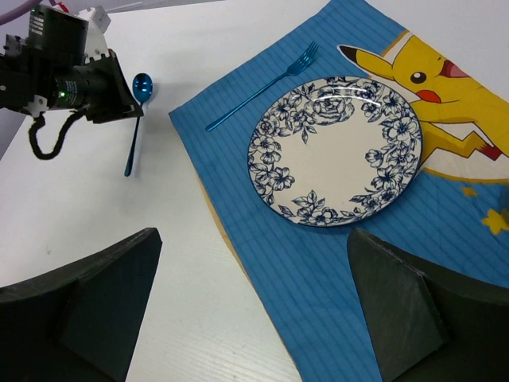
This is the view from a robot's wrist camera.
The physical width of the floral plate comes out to 21.3 cm.
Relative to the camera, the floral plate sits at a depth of 40.7 cm.
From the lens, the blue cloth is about 36.8 cm away.
